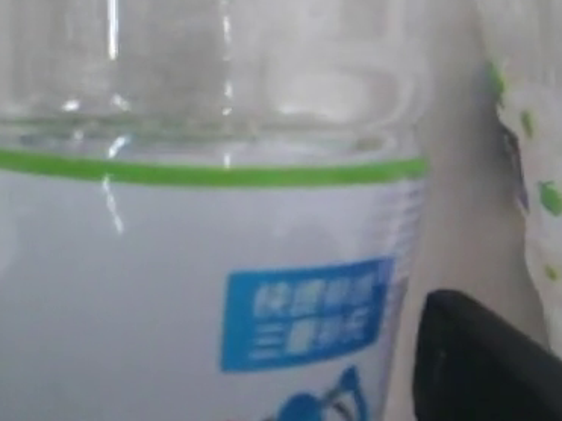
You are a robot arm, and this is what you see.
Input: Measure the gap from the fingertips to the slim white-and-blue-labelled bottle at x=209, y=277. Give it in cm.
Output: 4
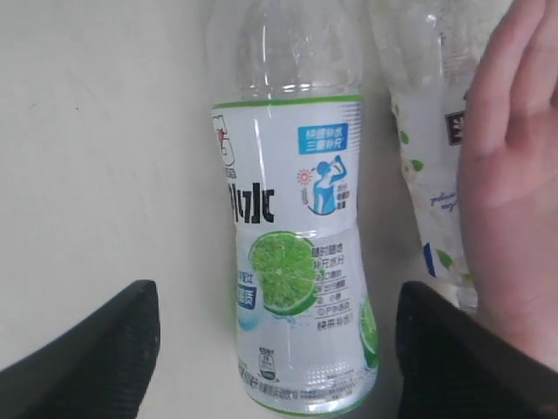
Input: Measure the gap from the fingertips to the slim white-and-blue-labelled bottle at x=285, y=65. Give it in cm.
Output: 10
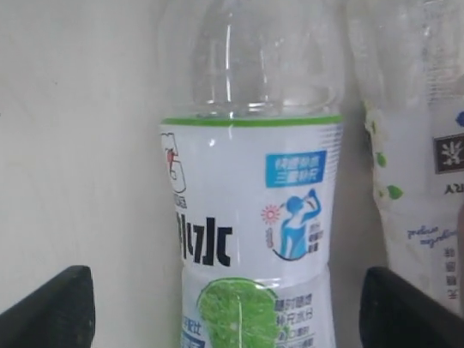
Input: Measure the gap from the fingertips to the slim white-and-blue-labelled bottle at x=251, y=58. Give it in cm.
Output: 8
